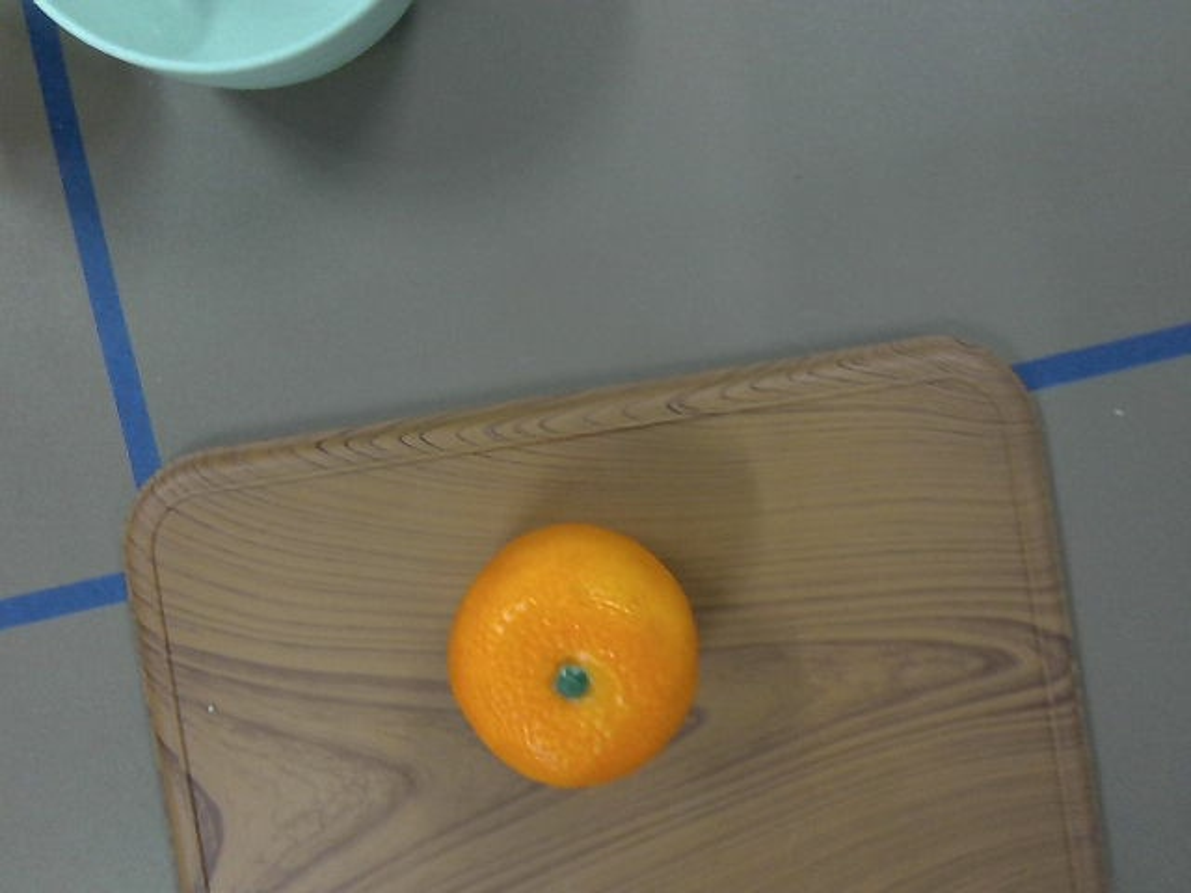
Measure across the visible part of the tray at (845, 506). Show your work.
Physical size ≈ 30.0 cm
Opposite edges: (157, 744), (1064, 606)
Apparent size = √((1064 − 157)² + (744 − 606)²) = 917 px
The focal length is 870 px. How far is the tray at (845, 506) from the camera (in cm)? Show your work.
Depth = focal length × physical size / apparent size = 870 × 30.0 / 917 = 28.5 cm
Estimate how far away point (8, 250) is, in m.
0.293
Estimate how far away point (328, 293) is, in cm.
29.1
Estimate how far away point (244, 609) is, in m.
0.282
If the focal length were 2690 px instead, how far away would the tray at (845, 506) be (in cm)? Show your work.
Depth = focal length × physical size / apparent size = 2690 × 30.0 / 917 = 88.0 cm
